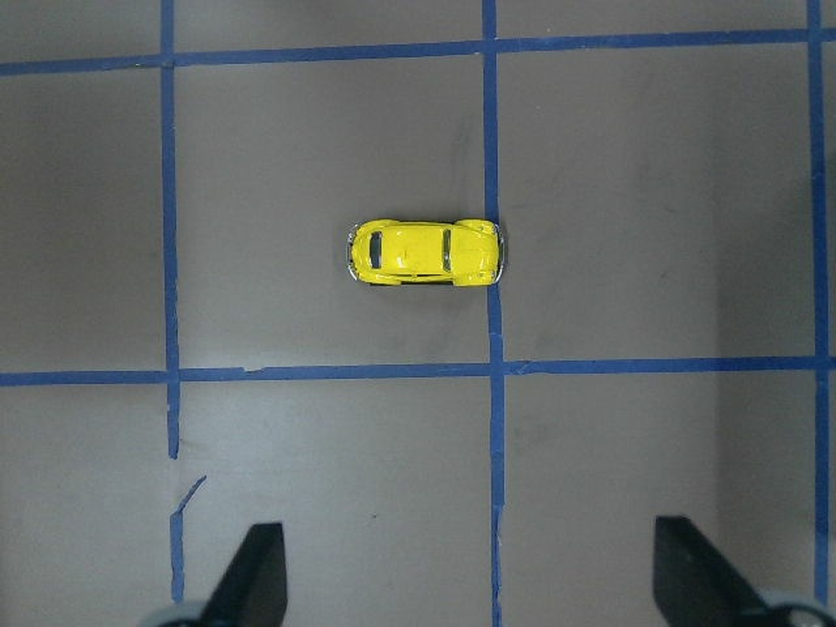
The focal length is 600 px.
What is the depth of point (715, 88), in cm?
44.4
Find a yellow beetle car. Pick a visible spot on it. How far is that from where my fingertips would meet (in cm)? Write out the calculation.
Where the fingertips would meet: at (466, 536), depth ≈ 16.0 cm
Yellow beetle car: at (389, 251), depth ≈ 42.5 cm
Ahead = object depth − fingertip depth = 42.5 − 16.0 = 26.5 cm
Right of the fingertips ≈ -3.6 cm
Down from the fingertips ≈ -10.1 cm
Total distance = √(ahead² + right² + down²) = √(26.5² + (-3.6)² + (-10.1)²) = 28.6 cm
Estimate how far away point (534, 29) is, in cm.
44.8
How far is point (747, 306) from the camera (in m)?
0.446
